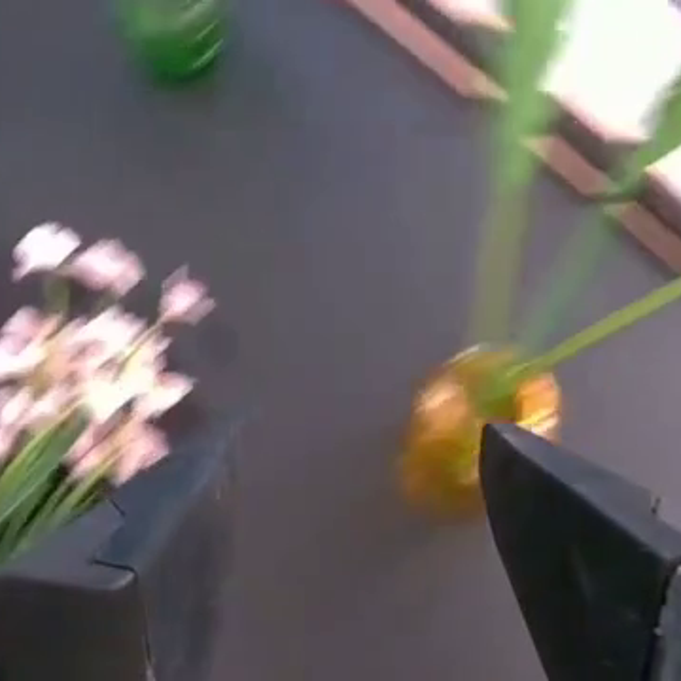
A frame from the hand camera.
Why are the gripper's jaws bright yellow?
They aren't; they're black.
Estimate how far the tulip stems @ (513, 210) sits to the left or right of the gripper tips. [inches] Leave out the unit. Positive means right.
4.2
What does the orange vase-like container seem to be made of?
It seems to be made of shiny, translucent glass or plastic.
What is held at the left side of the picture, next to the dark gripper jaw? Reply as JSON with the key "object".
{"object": "bunch of flowers"}
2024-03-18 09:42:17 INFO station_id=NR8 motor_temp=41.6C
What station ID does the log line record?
The log line records the station ID as NR8.
In the direction the gripper is pointing, how far off is the tulip stems @ (513, 210) (inches)? Leave out the unit.
10.9
